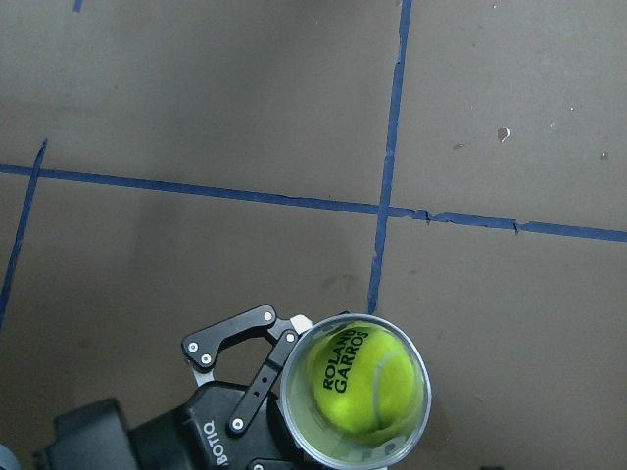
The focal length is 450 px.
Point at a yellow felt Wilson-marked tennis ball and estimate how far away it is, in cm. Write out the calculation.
Pixel: (366, 391)
Edge pixels: (337, 333), (389, 429)
Apparent span = sqrt((389 - 337)^2 + (429 - 333)^2) = 109 px
Real span: about 5.9 cm
Distance from the camera = focal length * real span / apparent span = 450 * 5.9 / 109 = 24.4 cm
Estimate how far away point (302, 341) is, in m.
0.258
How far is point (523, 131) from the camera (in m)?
0.447
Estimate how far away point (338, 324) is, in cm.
26.1
